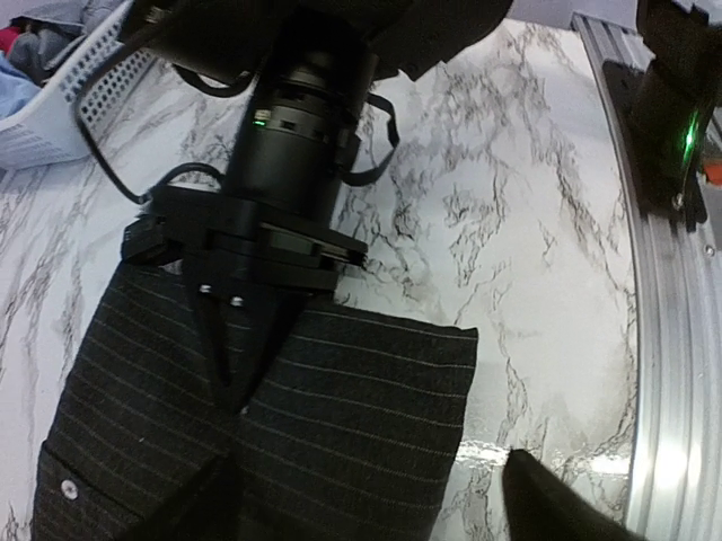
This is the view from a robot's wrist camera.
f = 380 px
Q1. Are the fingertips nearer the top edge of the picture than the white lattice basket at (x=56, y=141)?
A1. no

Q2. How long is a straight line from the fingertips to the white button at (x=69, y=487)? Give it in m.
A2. 0.180 meters

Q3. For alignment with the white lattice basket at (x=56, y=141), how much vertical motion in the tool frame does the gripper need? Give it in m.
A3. up 0.096 meters

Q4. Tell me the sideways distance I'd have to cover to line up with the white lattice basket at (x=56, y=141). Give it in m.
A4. left 0.303 meters

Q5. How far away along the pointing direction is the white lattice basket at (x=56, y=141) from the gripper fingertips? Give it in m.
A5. 0.235 meters

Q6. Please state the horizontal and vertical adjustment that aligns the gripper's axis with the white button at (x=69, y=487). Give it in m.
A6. left 0.163 meters, down 0.074 meters

